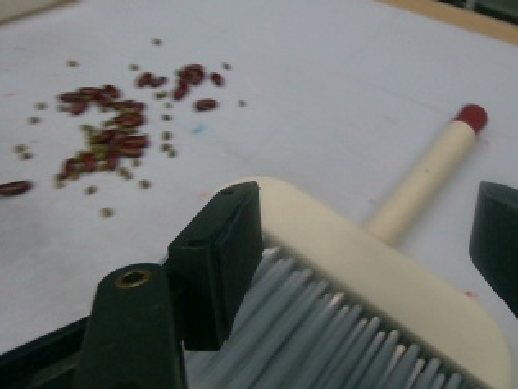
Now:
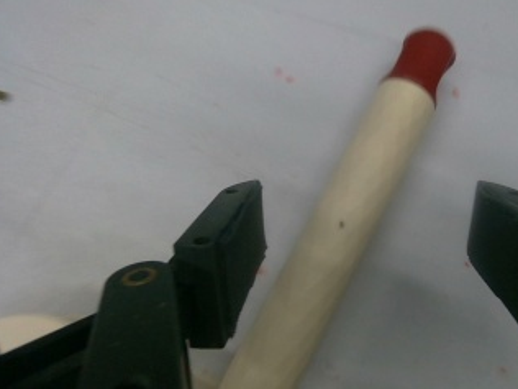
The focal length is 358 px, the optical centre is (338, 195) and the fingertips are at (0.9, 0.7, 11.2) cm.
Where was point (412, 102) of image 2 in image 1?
[462, 135]
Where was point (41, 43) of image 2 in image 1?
[263, 85]
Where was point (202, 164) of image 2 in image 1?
[340, 150]
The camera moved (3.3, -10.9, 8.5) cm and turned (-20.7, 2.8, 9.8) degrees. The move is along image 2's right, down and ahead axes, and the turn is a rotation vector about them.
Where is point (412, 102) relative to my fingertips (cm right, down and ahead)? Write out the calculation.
Match in image 1: (462, 135)
Lens distortion: small
Without the rotation = (462, 135) rotated by (20.7, -2.8, -9.8) degrees = (434, -34)
Shift in y = -34 - 102 = -136 px
Pixels from centre = -34 - 195 = -229 px
Depth = (focal length * move down - pixels from centre * move ahead) / shift = (358 * (-10.9) - (-229) * 8.5) / (-136) = (-3902.2 - (-1946.5)) / (-136) = -1955.7 / (-136) = 14.4 cm
Right of the camera = (x - centre x) * depth / focal length = (412 - 338) * 14.4 / 358 = 3.0 cm
Down from the camera = (y - centre y) * depth / focal length = (102 - 195) * 14.4 / 358 = -3.7 cm
Offset = (right, down, depth) - fingertips = (3.0, -3.7, 14.4) - (0.9, 0.7, 11.2) = (2.1, -4.4, 3.2) cm
If I closed now, would that point be between the fingertips? no
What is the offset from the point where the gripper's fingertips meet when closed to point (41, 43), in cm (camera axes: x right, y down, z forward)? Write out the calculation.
Match in image 1: (263, 85)
Lens distortion: small
Without the rotation = (263, 85) rotated by (20.7, -2.8, -9.8) degrees = (193, -64)
Shift in x = 193 - 41 = 152 px
Pixels from centre = 193 - 338 = -145 px
Depth = (focal length * move right - pixels from centre * move ahead) / shift = (358 * 3.3 - (-145) * 8.5) / 152 = (1181.4 - (-1232.5)) / 152 = 2413.9 / 152 = 15.9 cm
Right of the camera = (x - centre x) * depth / focal length = (41 - 338) * 15.9 / 358 = -13.2 cm
Down from the camera = (y - centre y) * depth / focal length = (43 - 195) * 15.9 / 358 = -6.8 cm
Offset = (right, down, depth) - fingertips = (-13.2, -6.8, 15.9) - (0.9, 0.7, 11.2) = (-14.1, -7.5, 4.7) cm
If I closed now, would that point be between the fingertips? no
